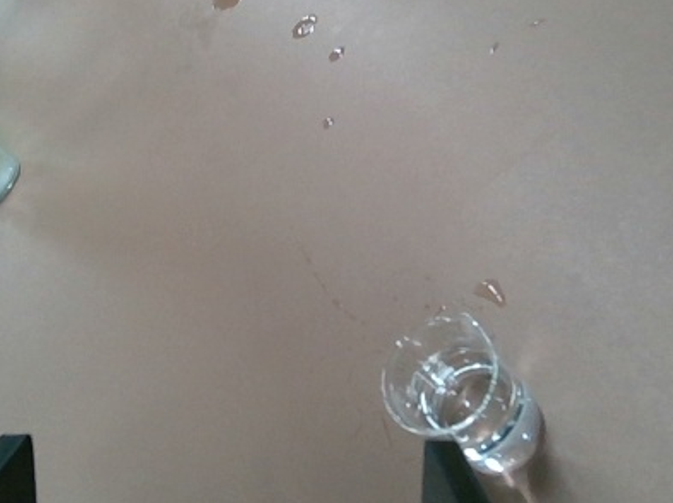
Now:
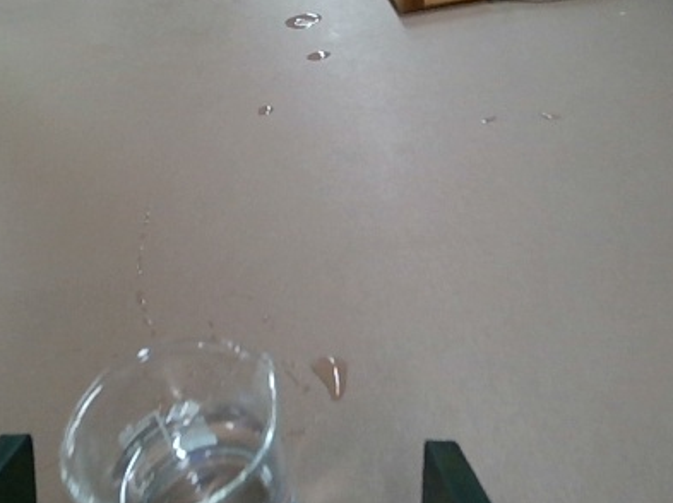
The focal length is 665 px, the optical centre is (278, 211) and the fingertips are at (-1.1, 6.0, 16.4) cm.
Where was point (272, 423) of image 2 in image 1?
[487, 345]
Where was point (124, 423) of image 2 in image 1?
[405, 383]
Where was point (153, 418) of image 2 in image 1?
[415, 374]
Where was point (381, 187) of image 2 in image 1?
[447, 144]
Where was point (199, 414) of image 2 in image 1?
[438, 360]
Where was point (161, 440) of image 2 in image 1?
[425, 382]
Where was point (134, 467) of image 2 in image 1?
[425, 404]
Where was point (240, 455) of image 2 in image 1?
[471, 369]
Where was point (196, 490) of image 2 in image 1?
[461, 400]
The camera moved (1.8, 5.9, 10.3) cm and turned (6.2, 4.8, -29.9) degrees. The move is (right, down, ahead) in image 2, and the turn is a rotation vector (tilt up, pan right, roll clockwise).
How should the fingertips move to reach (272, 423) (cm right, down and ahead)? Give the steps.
Match in image 1: (487, 345)
Lens distortion: small
With the camera's turn undone = (487, 345) rotated by (-6.2, -4.8, 29.9) degrees = (322, 491)
Disparity in y = 491 - 423 = 68 px
Pixels from centre = 491 - 211 = 280 px
Depth = (focal length · move down - pixels from centre · move ahead) / disparity = (665 · 5.9 - 280 · 10.3) / 68 = (3923.5 - 2884) / 68 = 1039.5 / 68 = 15.3 cm
Right of the camera = (x - centre x) · depth / focal length = (272 - 278) · 15.3 / 665 = -0.1 cm
Down from the camera = (y - centre y) · depth / focal length = (423 - 211) · 15.3 / 665 = 4.9 cm
From the fingertips = (right, down, depth) - fingertips = (-0.1, 4.9, 15.3) - (-1.1, 6.0, 16.4) = (1.0, -1.1, -1.1) cm
Between the fingers? maybe
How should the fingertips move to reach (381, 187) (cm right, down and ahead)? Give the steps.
Match in image 1: (447, 144)
Lens distortion: small
With the camera's turn undone = (447, 144) rotated by (-6.2, -4.8, 29.9) degrees = (384, 291)
Disparity in y = 291 - 187 = 104 px
Pixels from centre = 291 - 211 = 80 px
Depth = (focal length · move down - pixels from centre · move ahead) / disparity = (665 · 5.9 - 80 · 10.3) / 104 = (3923.5 - 824) / 104 = 3099.5 / 104 = 29.8 cm
Right of the camera = (x - centre x) · depth / focal length = (381 - 278) · 29.8 / 665 = 4.6 cm
Down from the camera = (y - centre y) · depth / focal length = (187 - 211) · 29.8 / 665 = -1.1 cm
From the fingertips = (right, down, depth) - fingertips = (4.6, -1.1, 29.8) - (-1.1, 6.0, 16.4) = (5.7, -7.1, 13.4) cm
Between the fingers? no
